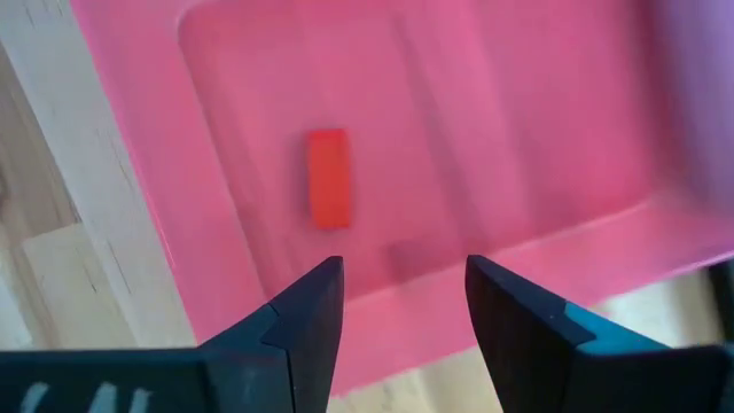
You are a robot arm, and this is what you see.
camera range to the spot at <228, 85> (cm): 19.0
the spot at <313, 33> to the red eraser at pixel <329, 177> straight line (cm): 7.6
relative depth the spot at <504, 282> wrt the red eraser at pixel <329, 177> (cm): -10.3
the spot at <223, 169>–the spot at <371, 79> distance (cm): 9.1
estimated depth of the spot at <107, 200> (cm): 18.7
